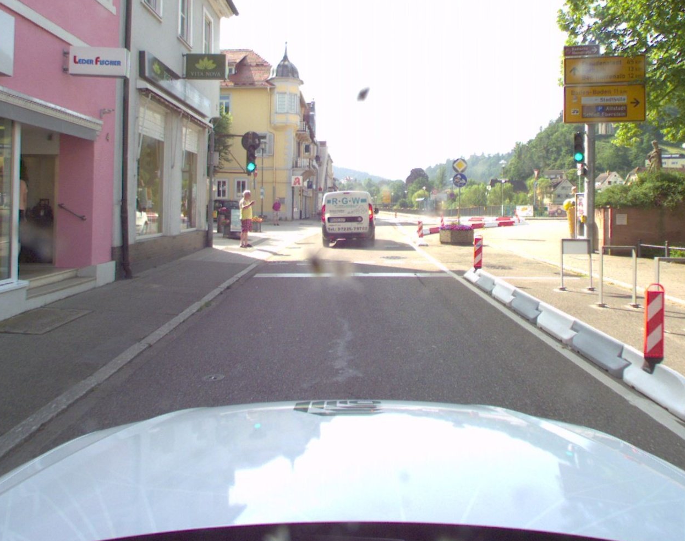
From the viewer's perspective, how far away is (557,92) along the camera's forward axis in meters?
15.2

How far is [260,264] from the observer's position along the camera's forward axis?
12801mm

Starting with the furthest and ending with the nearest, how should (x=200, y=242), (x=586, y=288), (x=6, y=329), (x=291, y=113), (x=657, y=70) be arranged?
(x=291, y=113) → (x=657, y=70) → (x=200, y=242) → (x=586, y=288) → (x=6, y=329)

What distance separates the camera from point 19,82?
6.33 meters

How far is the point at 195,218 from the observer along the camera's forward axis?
1525 centimetres

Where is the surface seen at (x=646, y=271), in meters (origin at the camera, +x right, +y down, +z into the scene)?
(6.43, -0.03, 11.64)

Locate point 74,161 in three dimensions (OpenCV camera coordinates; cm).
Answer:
(-442, -177, 846)

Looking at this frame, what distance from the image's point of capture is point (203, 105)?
46.5 feet

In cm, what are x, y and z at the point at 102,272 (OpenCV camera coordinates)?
(-404, 2, 887)

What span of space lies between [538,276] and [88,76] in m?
8.85

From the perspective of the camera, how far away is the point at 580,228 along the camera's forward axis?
1625 centimetres

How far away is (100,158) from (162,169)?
3636 millimetres

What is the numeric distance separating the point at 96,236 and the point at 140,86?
10.5ft

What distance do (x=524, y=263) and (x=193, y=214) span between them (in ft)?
29.8

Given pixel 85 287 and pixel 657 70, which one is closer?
pixel 85 287

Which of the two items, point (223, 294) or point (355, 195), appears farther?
point (355, 195)

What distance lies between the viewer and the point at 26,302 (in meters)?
6.76

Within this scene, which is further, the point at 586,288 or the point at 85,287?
the point at 586,288

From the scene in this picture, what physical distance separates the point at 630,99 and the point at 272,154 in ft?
97.5

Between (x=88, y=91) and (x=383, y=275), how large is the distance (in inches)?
244

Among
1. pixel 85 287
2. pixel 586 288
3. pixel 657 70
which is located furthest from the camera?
pixel 657 70

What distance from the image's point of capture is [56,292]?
7491 mm

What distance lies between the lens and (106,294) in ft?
29.0
